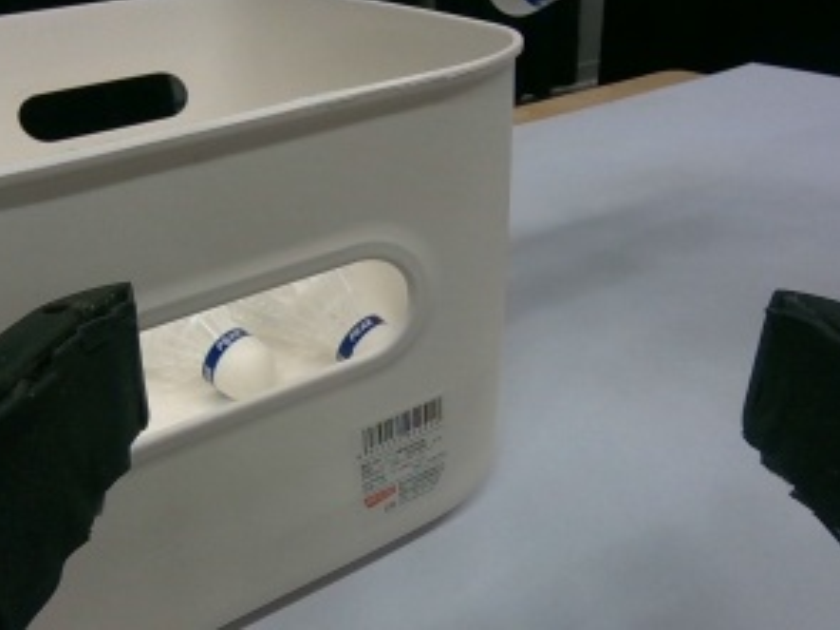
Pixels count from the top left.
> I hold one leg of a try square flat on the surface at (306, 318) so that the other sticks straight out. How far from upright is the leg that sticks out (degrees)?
7 deg
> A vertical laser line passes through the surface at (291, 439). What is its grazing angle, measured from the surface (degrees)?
0 deg
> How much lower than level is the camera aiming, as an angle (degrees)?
35 deg
